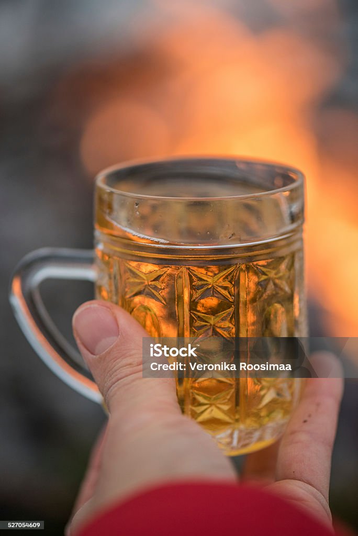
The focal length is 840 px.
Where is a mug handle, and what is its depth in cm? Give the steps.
Location: (41, 317)
Endpoints: (41, 248), (68, 384)
Size in the image = √((68 − 41)² + (384 − 248)²) = 139 px
Actual size ≈ 5.2 cm
Depth = focal length × actual size / size in the image = 840 × 5.2 / 139 = 31.4 cm
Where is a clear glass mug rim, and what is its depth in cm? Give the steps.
Location: (177, 160)
Endpoints: (94, 179), (304, 176)
Size in the image = √((304 − 94)² + (179 − 176)²) = 210 px
Actual size ≈ 7.6 cm
Depth = focal length × actual size / size in the image = 840 × 7.6 / 210 = 30.4 cm
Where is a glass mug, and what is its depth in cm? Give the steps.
Location: (188, 278)
Endpoints: (96, 197), (300, 381)
Size in the image = √((300 − 96)² + (381 − 197)²) = 275 px
Actual size ≈ 9.2 cm
Depth = focal length × actual size / size in the image = 840 × 9.2 / 275 = 28.1 cm
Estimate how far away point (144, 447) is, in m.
0.240
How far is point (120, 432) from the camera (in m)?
0.248
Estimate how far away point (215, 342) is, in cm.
27.2
